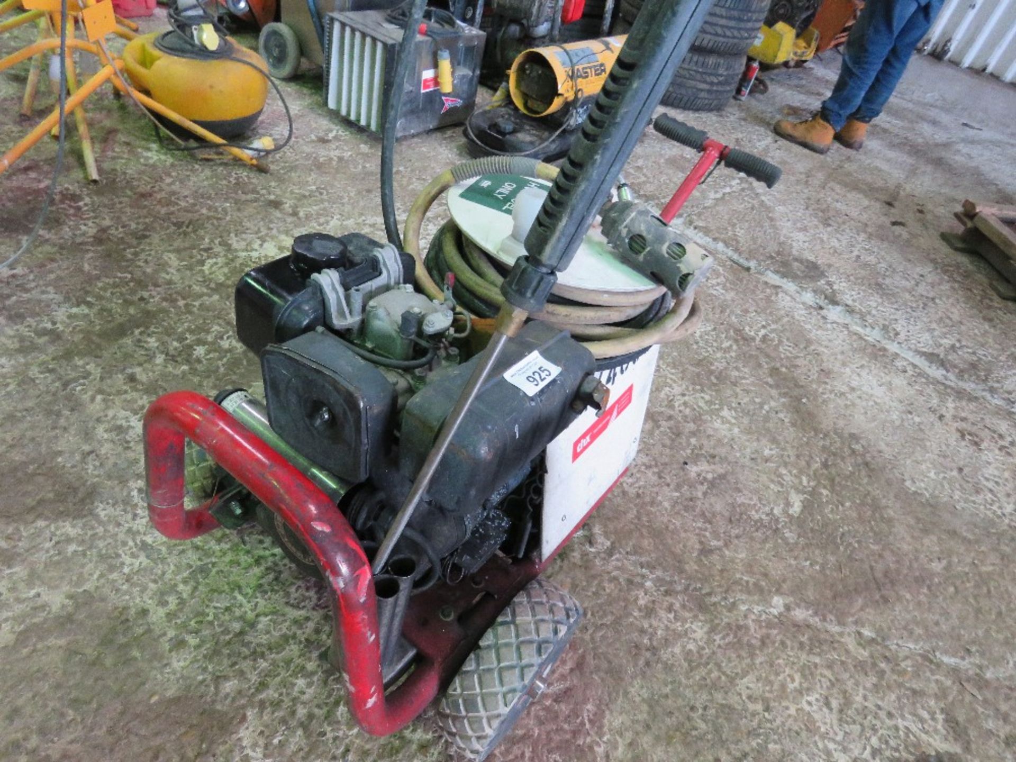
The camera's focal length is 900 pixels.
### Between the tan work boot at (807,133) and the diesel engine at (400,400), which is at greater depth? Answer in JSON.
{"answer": "tan work boot"}

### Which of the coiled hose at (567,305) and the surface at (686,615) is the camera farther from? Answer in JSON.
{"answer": "surface at (686,615)"}

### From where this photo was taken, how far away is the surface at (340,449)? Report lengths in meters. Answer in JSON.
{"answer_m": 1.21}

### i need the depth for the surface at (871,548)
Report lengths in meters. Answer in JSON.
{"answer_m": 1.85}

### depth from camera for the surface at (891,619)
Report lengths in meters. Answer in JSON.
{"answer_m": 1.73}

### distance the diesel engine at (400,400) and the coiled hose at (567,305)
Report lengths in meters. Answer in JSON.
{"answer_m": 0.35}

